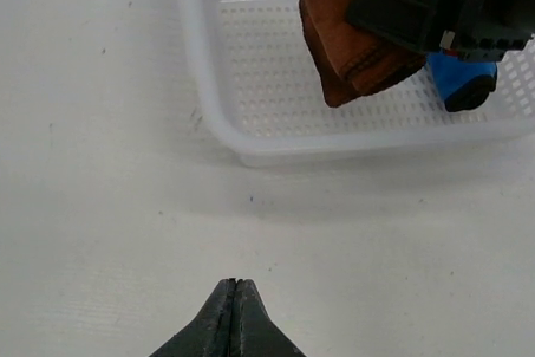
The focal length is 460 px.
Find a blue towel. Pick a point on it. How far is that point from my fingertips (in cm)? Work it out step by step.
Where the fingertips would meet: pixel (238, 286), depth ~ 14.8 cm
Blue towel: pixel (464, 85), depth ~ 42.1 cm
Forward = object depth - fingertip depth = 42.1 - 14.8 = 27.3 cm
Right of the fingertips ~ 19.3 cm
Down from the fingertips ~ -13.9 cm
Distance = sqrt(forward**2 + right**2 + down**2) = sqrt(27.3**2 + 19.3**2 + (-13.9)**2) = 36.2 cm
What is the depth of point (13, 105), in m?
0.391
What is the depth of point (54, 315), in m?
0.338
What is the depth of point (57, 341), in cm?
33.2
